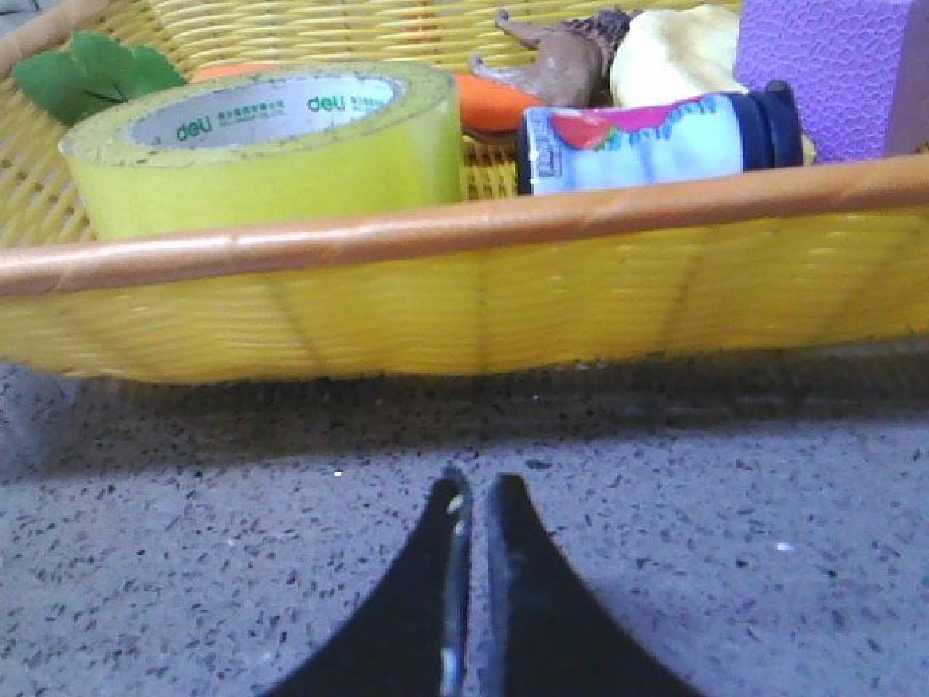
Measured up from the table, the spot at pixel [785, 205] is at three inches.
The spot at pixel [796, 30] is two inches above the table.
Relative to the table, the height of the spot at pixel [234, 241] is three inches.
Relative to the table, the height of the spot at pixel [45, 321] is two inches.
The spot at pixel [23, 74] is two inches above the table.
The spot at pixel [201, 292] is two inches above the table.
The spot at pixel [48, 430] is zero inches above the table.
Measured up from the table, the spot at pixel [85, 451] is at zero inches.
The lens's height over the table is five inches.
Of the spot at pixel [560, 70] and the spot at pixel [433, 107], the spot at pixel [560, 70] is lower.
